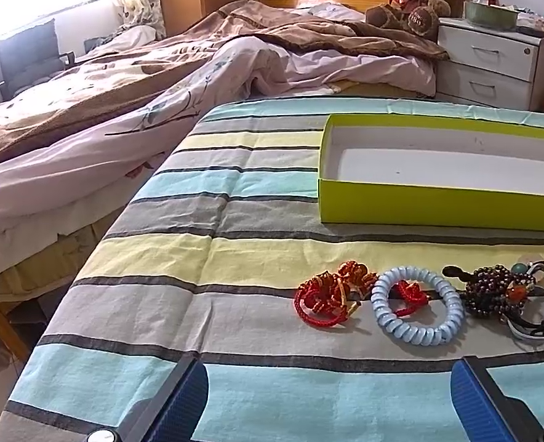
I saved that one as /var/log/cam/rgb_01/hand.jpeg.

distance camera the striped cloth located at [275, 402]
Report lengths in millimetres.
158mm

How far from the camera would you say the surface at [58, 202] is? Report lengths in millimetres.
594mm

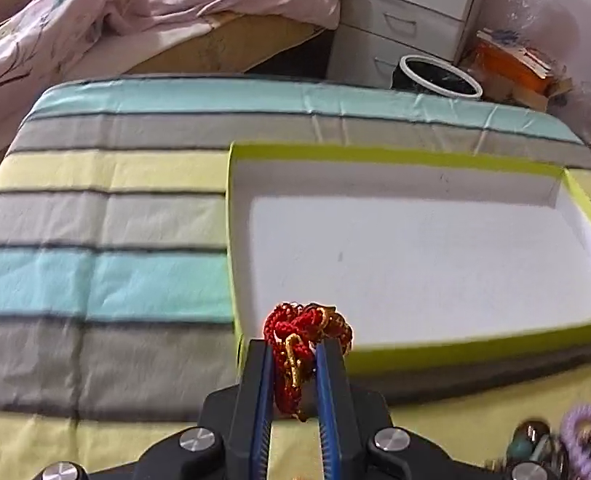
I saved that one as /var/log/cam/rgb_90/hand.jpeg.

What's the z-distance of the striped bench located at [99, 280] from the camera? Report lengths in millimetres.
226mm

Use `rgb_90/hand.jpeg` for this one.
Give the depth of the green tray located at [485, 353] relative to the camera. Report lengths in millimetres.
212mm

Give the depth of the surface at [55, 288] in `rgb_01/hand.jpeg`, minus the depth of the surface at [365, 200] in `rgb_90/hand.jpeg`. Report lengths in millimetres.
342mm

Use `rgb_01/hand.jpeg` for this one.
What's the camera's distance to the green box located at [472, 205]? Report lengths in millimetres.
238mm

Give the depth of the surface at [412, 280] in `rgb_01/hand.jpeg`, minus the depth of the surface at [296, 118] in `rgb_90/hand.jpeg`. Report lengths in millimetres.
-161mm

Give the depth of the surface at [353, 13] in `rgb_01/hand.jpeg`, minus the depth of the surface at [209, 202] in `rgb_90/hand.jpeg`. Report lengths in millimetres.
1386mm

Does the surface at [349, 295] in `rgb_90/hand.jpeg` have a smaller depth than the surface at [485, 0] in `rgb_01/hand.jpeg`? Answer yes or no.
yes

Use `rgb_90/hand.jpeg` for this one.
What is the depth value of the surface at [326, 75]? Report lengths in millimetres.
1425mm

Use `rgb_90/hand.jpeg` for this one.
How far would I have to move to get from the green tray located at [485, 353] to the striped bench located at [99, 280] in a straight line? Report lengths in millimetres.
208mm

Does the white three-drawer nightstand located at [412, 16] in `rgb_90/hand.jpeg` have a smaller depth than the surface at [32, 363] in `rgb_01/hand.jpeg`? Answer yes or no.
no

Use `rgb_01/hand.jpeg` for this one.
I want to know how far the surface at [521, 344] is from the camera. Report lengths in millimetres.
163mm

